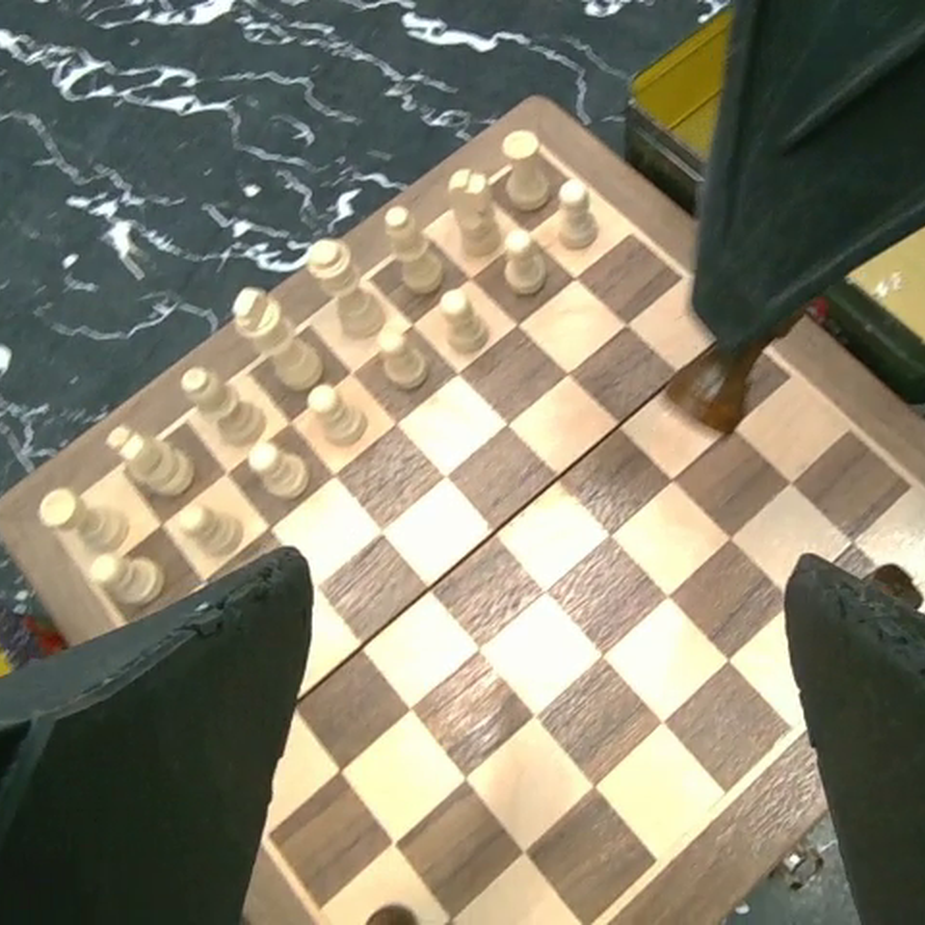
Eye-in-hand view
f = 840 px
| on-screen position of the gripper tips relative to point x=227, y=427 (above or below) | below |
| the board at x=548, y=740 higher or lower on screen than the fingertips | lower |
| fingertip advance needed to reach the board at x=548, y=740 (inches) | 1 |
